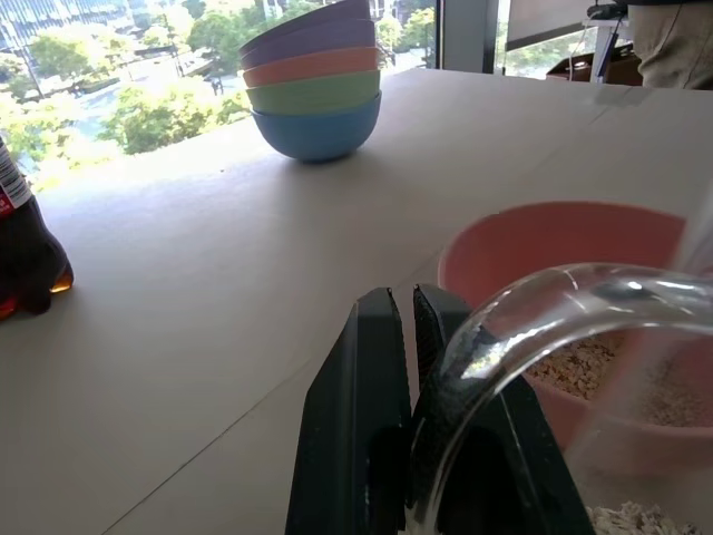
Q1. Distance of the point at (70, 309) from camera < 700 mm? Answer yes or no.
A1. yes

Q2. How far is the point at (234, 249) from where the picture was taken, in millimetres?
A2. About 327 mm.

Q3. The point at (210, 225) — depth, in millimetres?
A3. Approximately 365 mm.

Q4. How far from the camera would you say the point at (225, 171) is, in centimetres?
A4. The point at (225, 171) sits about 46.3 cm away.

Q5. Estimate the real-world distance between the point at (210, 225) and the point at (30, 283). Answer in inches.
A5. Close to 5.1 in.

